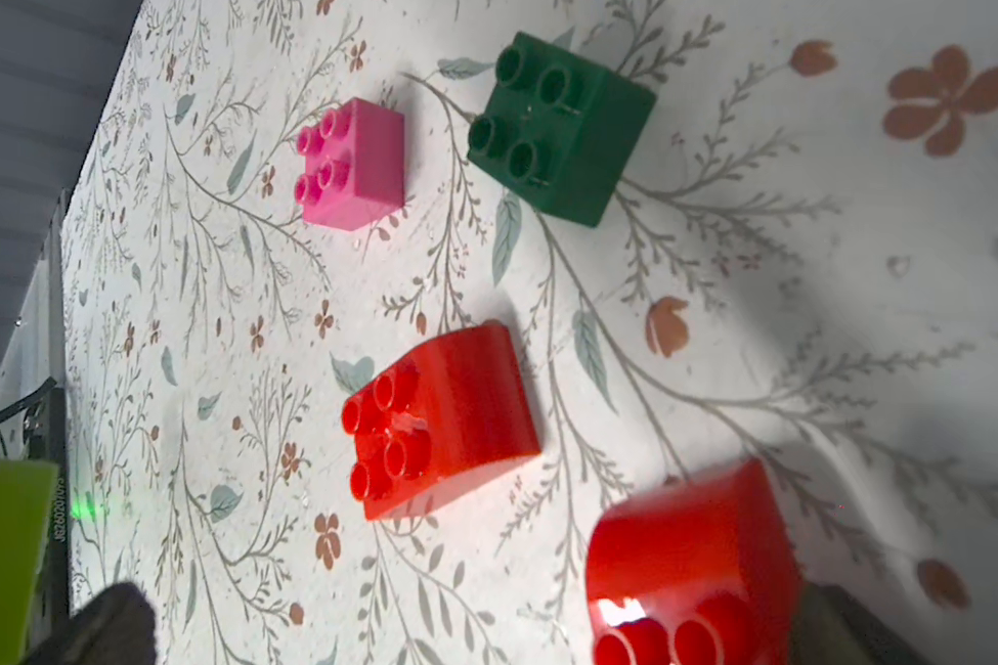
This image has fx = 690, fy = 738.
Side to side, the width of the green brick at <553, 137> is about 0.035 m.
